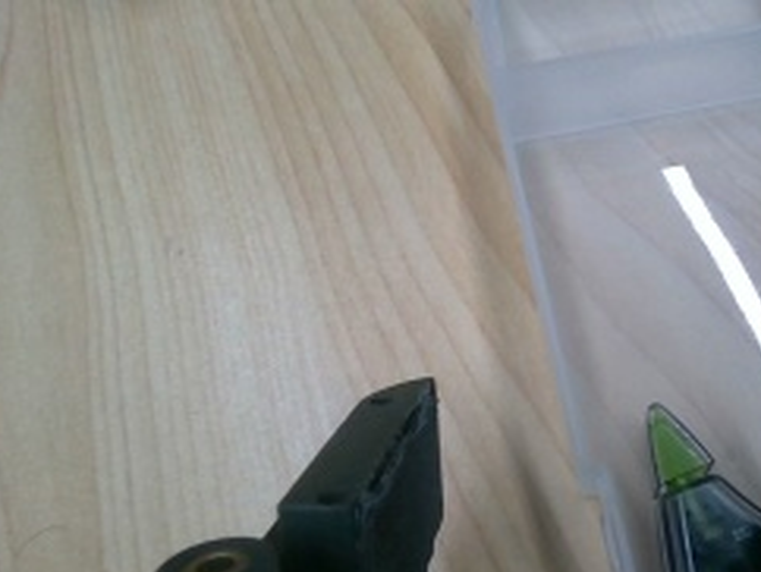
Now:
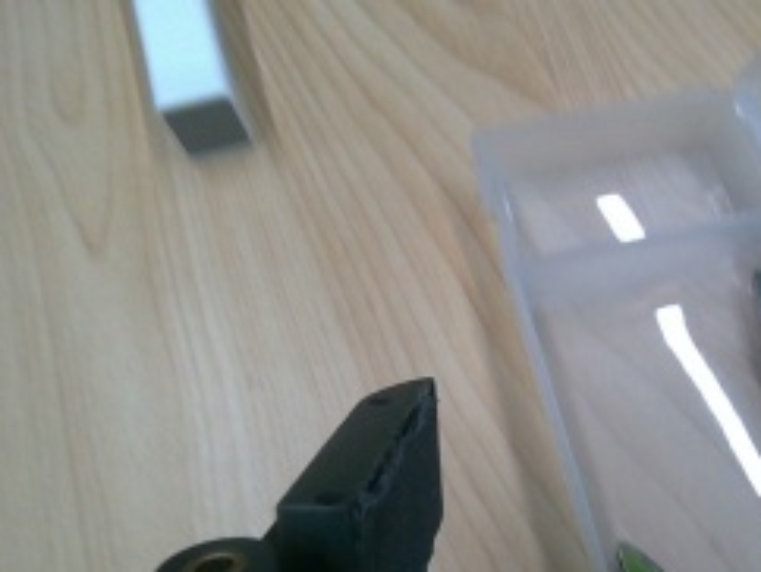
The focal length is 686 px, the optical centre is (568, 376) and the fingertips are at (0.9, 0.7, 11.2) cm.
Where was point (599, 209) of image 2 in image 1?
[610, 15]
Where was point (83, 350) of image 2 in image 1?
out of view
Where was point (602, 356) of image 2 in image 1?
[603, 217]
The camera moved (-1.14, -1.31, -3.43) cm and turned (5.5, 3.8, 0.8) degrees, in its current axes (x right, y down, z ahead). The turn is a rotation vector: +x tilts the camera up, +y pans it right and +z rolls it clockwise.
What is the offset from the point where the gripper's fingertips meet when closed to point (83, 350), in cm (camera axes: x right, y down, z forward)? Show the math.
Same point in image 1: out of view, so can't triangulate
Estimated depth ~ 16.5 cm
Right of the camera = (x - centre x) * depth / focal length = (83 - 568) * 16.5 / 686 = -11.7 cm
Down from the camera = (y - centre y) * depth / focal length = (350 - 376) * 16.5 / 686 = -0.6 cm
From the fingertips = (right, down, depth) - fingertips = (-11.7, -0.6, 16.5) - (0.9, 0.7, 11.2) = (-12.6, -1.3, 5.3) cm
Between the fingers? no
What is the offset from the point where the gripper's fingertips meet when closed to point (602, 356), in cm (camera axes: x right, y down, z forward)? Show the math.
Same point in image 1: (603, 217)
Lens distortion: small
Without the rotation = (603, 217) rotated by (-5.5, -3.8, -0.8) degrees = (555, 285)
Shift in y = 285 - 356 = -71 px
Pixels from centre = 285 - 376 = -91 px
Depth = (focal length * move down - pixels from centre * move ahead) / shift = (686 * (-1.31) - (-91) * (-3.43)) / (-71) = (-898.66 - 312.13) / (-71) = -1210.79 / (-71) = 17.1 cm
Right of the camera = (x - centre x) * depth / focal length = (602 - 568) * 17.1 / 686 = 0.8 cm
Down from the camera = (y - centre y) * depth / focal length = (356 - 376) * 17.1 / 686 = -0.5 cm
From the fingertips = (right, down, depth) - fingertips = (0.8, -0.5, 17.1) - (0.9, 0.7, 11.2) = (-0.1, -1.2, 5.9) cm
Between the fingers? no
